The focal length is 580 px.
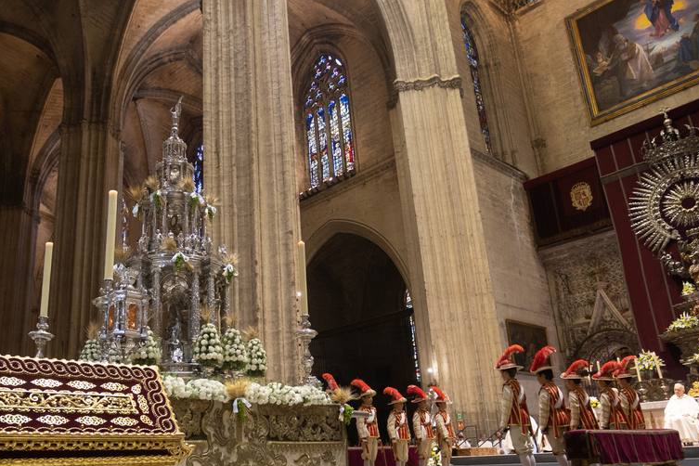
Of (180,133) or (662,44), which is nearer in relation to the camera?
(662,44)

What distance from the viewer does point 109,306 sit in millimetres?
5136

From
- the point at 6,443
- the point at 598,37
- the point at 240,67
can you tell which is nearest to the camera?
the point at 6,443

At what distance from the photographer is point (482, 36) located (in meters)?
19.2

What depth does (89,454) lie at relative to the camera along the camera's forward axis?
209 cm

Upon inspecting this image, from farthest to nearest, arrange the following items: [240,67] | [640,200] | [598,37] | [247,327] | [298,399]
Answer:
[598,37] → [640,200] → [240,67] → [247,327] → [298,399]

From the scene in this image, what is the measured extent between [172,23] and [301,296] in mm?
12363

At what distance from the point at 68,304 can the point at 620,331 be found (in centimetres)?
1348

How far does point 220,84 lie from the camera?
9373 mm

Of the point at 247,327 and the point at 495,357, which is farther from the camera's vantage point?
the point at 495,357

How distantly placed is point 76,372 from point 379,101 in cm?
1589

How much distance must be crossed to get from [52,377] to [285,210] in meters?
6.59

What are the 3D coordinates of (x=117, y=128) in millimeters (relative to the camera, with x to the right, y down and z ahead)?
(-5892, -2651, 14214)

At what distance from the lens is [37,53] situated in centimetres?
1614

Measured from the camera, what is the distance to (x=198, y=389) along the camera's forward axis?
376cm

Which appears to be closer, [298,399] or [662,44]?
[298,399]

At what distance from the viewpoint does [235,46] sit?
9.68 meters

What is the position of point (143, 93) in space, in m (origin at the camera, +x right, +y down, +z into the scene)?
(-6.71, -4.52, 18.38)

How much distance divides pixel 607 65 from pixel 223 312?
1575cm

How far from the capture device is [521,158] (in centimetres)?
1848

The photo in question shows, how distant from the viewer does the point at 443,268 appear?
44.5ft

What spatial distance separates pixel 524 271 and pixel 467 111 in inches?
182

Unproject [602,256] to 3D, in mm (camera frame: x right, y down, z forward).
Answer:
(6498, 678, 16646)
